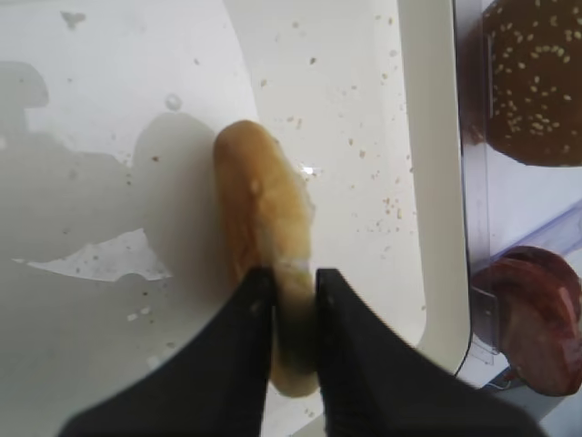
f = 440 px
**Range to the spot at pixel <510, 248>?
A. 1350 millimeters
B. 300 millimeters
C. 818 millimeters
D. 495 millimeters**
B

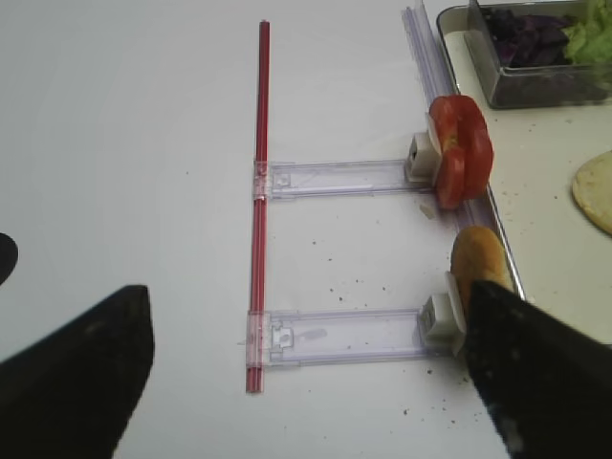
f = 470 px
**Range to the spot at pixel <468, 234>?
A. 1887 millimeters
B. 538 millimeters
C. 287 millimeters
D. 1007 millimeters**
C

